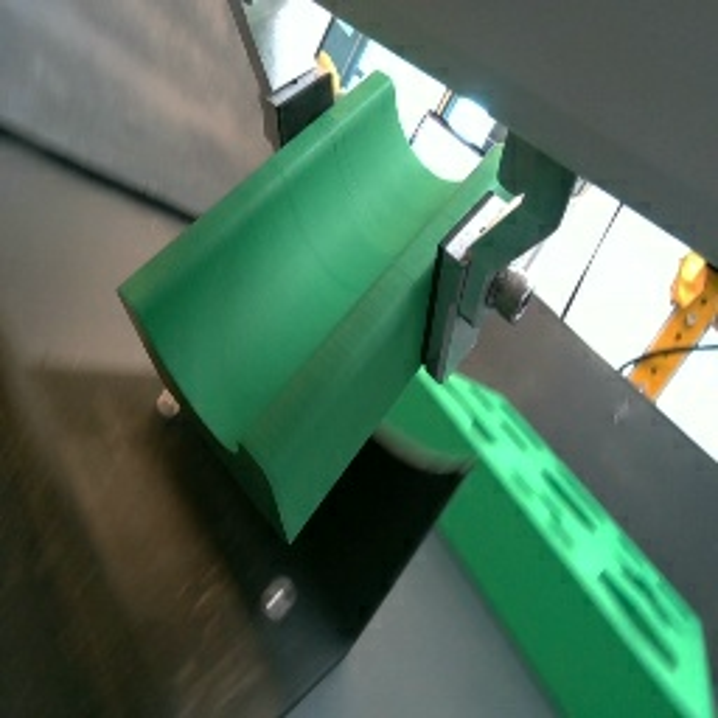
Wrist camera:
point 534,438 camera depth:
45.4 centimetres.
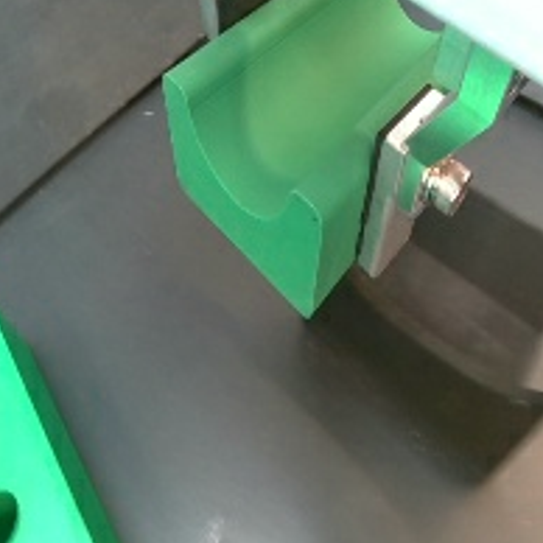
point 418,524 camera depth:
22.0 centimetres.
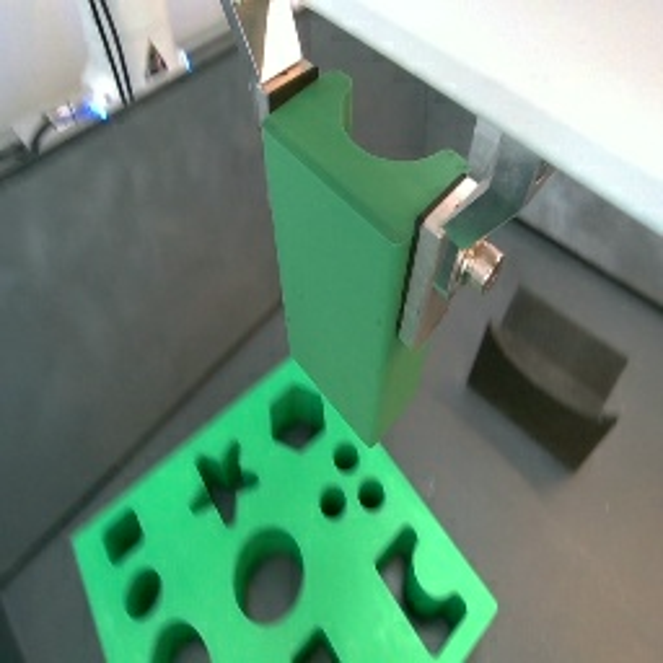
point 291,236 camera depth:
15.5 centimetres.
